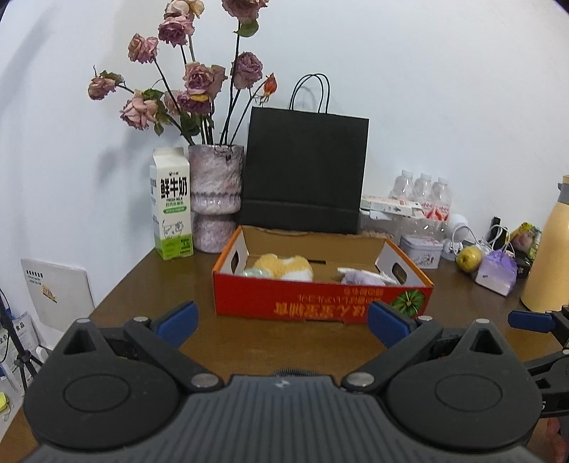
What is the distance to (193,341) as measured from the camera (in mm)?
313

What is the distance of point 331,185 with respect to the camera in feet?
1.796

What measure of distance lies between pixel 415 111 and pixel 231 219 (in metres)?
0.565

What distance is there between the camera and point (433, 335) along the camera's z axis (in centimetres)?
7.9

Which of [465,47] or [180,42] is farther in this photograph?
[465,47]

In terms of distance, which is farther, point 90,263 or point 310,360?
point 90,263

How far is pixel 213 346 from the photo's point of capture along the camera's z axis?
12.15 inches

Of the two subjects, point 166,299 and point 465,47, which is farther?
point 465,47

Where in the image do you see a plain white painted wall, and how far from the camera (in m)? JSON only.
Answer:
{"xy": [445, 89], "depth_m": 0.574}

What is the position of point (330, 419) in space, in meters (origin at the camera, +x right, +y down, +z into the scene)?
(0.010, 0.038, 0.046)

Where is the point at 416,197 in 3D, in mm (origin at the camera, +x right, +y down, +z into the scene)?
(363, -108, 649)

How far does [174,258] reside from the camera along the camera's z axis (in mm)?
541

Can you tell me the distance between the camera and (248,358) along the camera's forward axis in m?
0.296

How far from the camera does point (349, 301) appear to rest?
358 mm

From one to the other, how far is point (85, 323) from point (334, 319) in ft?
1.121

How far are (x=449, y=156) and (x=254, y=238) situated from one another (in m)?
0.600

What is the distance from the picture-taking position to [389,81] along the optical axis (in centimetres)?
57.4
